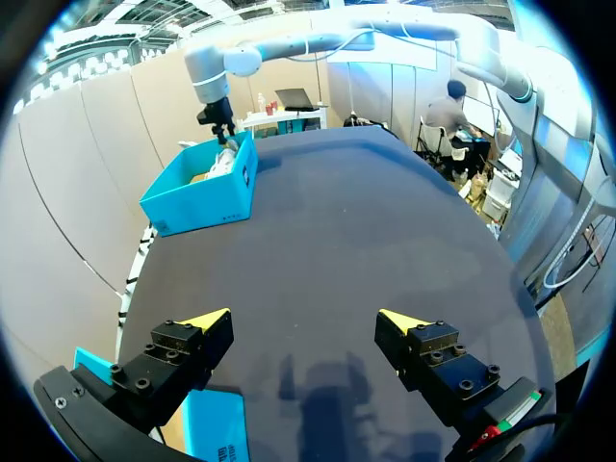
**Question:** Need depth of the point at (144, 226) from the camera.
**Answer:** The depth is 1.702 m.

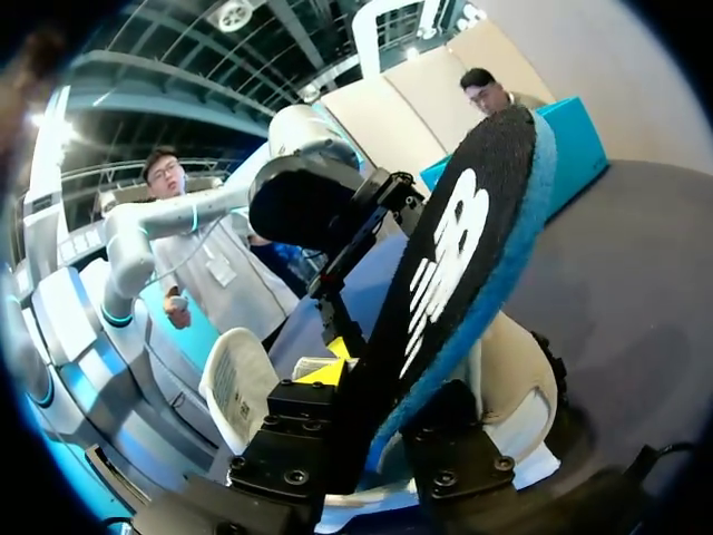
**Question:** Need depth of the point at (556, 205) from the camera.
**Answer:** The depth is 0.264 m.

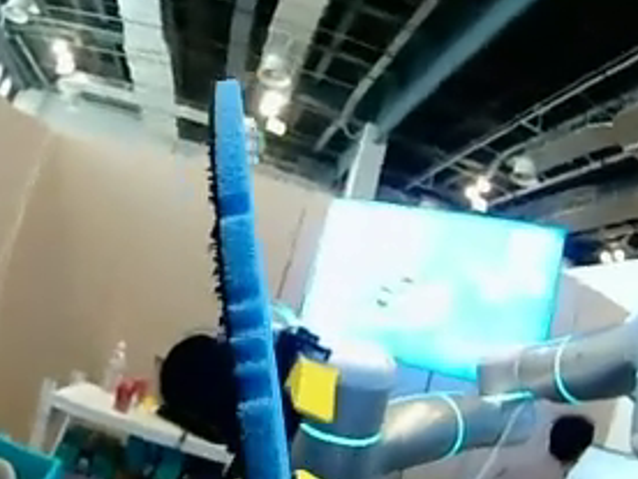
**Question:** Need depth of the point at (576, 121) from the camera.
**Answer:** The depth is 5.989 m.

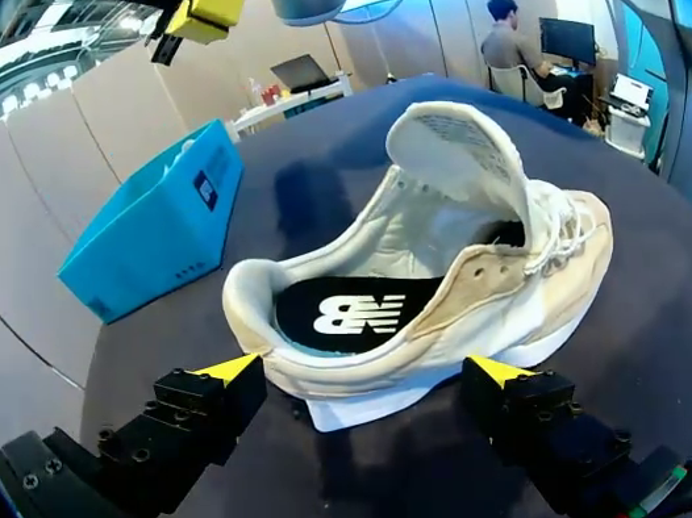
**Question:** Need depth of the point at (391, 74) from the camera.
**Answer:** The depth is 1.735 m.

